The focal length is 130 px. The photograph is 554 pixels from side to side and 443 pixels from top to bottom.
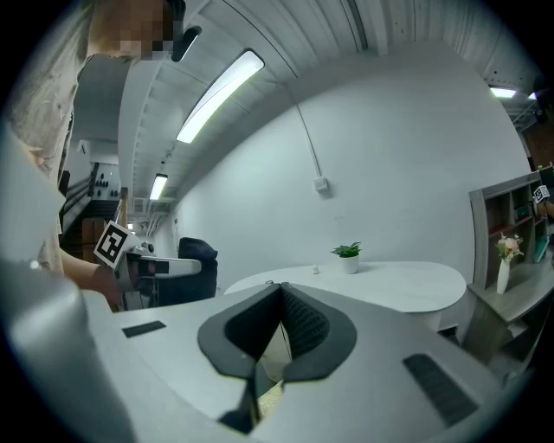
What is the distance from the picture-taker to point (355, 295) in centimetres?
42.8

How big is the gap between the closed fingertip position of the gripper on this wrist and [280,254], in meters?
1.054

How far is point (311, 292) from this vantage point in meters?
0.087

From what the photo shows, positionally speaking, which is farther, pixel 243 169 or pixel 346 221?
pixel 243 169

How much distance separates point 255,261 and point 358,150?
131.3 centimetres

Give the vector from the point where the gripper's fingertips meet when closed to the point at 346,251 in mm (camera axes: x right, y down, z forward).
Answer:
(359, 107, 533)

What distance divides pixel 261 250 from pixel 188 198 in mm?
2208

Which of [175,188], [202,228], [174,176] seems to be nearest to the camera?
[202,228]

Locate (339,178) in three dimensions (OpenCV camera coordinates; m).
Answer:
(0.417, -0.295, 0.843)

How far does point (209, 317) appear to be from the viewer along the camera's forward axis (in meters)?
0.054

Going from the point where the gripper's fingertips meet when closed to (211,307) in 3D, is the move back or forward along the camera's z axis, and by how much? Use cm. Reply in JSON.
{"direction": "back", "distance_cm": 4.3}

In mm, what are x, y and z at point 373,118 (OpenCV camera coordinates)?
(665, -732, 667)

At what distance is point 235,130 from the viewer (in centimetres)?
149.1

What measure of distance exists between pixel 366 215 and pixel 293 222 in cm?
54.5

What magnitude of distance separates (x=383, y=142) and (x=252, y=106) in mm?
1516

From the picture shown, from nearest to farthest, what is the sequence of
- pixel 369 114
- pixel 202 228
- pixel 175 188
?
pixel 369 114, pixel 202 228, pixel 175 188

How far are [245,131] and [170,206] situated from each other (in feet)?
11.644

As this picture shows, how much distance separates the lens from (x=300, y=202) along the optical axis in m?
1.013

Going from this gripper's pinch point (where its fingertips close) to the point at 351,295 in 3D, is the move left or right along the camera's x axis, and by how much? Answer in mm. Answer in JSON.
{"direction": "right", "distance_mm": 288}

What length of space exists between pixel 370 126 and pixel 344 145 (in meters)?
0.241

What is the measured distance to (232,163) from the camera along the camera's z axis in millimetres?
1509

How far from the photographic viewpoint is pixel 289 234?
1.075 meters

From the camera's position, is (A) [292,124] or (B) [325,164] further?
(A) [292,124]

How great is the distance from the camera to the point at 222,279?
5.519 ft

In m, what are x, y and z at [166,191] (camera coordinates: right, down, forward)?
(-2.983, -0.777, 2.789)

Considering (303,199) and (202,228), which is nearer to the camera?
(303,199)

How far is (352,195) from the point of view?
801mm
